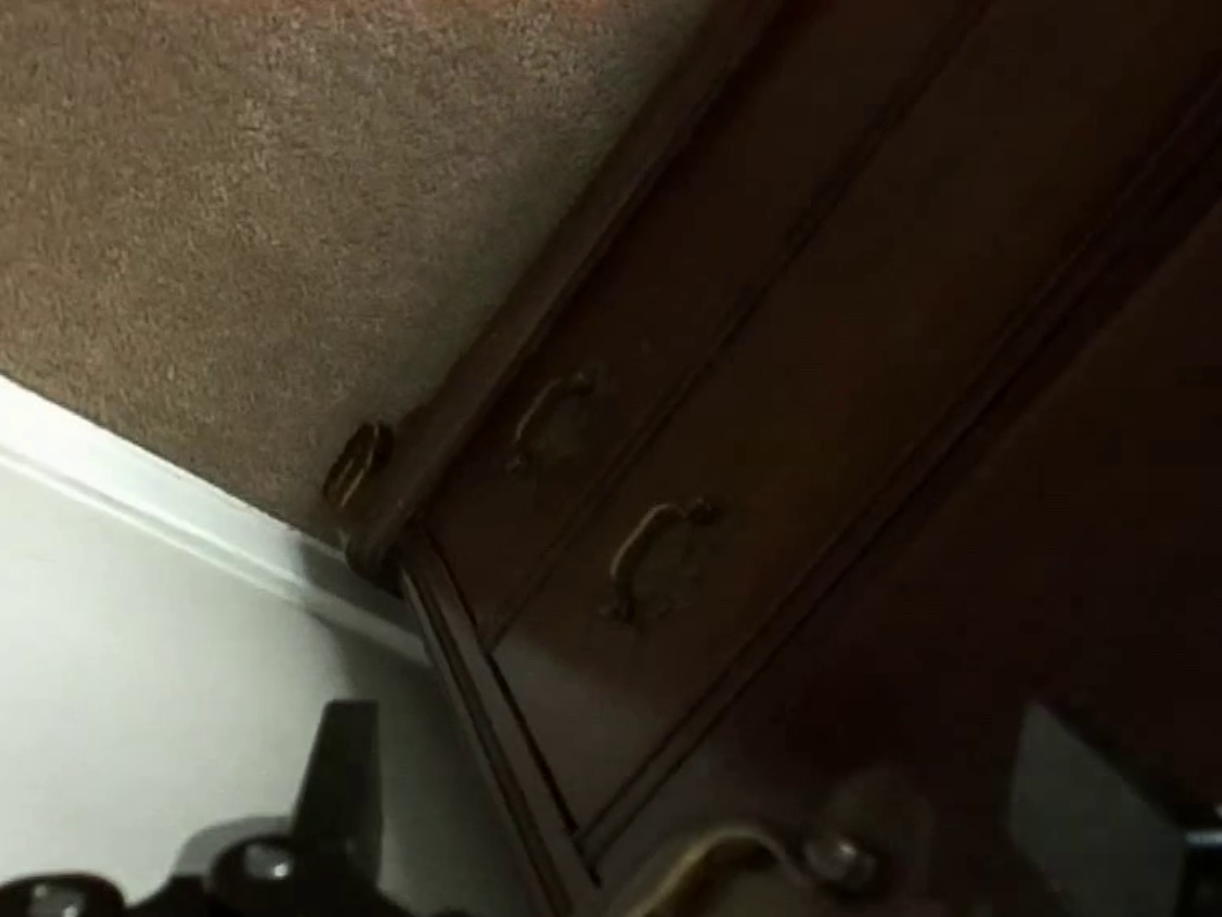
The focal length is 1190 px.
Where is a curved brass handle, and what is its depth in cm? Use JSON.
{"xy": [573, 385], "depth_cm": 69.9}
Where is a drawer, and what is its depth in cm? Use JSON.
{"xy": [823, 83], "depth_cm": 64.0}
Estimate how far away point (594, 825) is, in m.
0.51
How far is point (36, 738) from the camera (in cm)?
54.7
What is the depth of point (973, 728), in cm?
38.3
